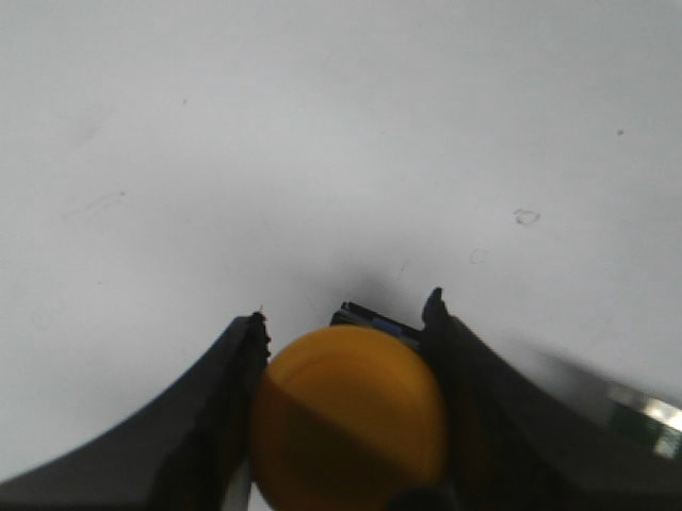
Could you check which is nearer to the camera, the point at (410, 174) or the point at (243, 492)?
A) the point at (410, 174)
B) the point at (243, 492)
B) the point at (243, 492)
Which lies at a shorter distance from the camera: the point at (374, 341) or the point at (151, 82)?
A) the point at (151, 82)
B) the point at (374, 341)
B) the point at (374, 341)
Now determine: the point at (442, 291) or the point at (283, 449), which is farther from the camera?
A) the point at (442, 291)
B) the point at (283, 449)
A) the point at (442, 291)
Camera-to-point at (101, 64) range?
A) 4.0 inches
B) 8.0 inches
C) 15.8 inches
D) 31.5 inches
B) 8.0 inches
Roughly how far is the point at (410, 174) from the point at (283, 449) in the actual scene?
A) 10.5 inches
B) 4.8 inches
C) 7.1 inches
B) 4.8 inches
